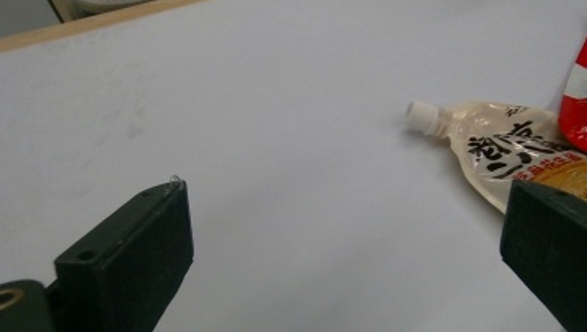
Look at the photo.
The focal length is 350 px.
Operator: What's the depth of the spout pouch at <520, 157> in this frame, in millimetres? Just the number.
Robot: 200
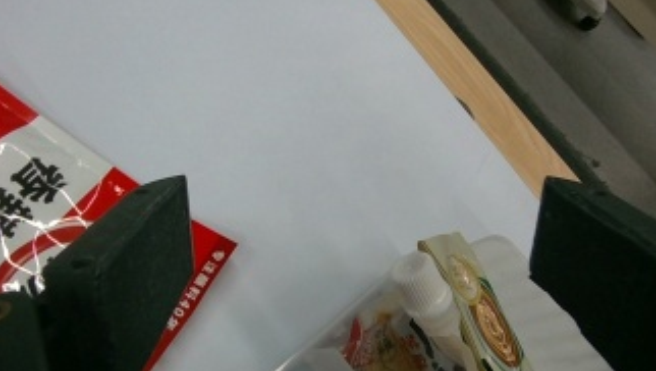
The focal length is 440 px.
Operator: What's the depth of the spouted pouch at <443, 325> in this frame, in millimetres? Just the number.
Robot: 179
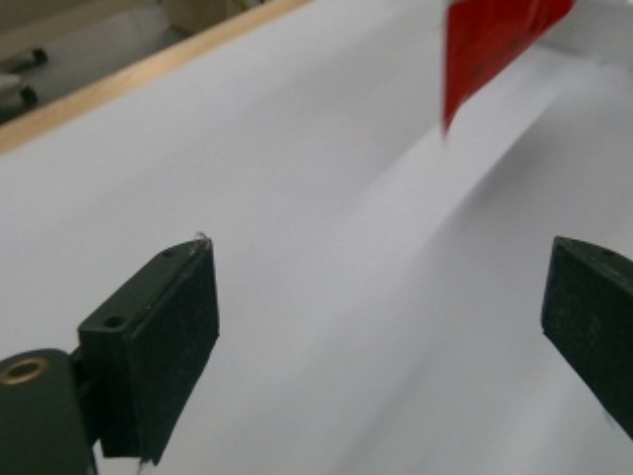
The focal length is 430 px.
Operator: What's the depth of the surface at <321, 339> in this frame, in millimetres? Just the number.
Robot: 215
